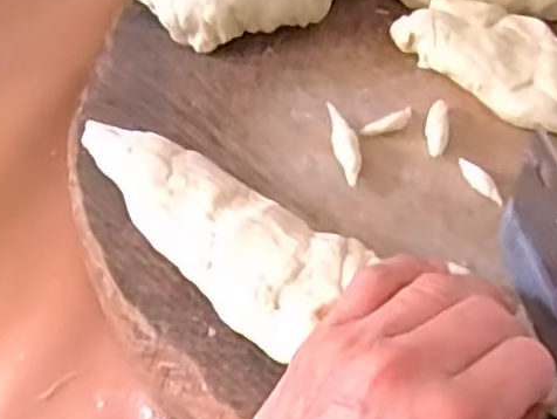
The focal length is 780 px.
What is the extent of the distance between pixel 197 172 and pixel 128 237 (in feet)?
0.128

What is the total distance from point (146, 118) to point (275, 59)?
0.232ft

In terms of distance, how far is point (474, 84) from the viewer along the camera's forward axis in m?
0.359

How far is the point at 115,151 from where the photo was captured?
31.5 cm

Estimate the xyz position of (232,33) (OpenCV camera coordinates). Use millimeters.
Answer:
(-22, -82, 366)

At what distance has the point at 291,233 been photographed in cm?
28.8

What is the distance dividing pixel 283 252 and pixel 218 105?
10.2cm

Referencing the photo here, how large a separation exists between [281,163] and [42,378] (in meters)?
0.134

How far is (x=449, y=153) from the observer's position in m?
0.344

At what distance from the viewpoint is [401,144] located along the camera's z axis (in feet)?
1.133

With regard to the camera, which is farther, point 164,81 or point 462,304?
point 164,81

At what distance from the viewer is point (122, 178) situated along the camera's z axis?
12.24 inches

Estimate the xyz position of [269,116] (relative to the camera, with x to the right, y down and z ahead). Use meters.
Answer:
(-0.004, -0.042, 0.354)

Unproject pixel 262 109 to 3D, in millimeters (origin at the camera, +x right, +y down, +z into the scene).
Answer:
(-7, -45, 357)

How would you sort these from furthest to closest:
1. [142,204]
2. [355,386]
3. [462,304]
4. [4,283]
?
[4,283]
[142,204]
[462,304]
[355,386]

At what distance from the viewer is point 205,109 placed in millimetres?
355

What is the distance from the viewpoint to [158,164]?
0.306 m

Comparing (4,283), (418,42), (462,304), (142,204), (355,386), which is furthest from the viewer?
(418,42)

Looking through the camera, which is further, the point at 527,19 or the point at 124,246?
the point at 527,19

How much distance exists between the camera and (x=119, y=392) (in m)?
0.313

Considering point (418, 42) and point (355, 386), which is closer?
point (355, 386)

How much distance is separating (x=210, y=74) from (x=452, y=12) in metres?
0.119

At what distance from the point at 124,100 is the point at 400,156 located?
12.7 centimetres
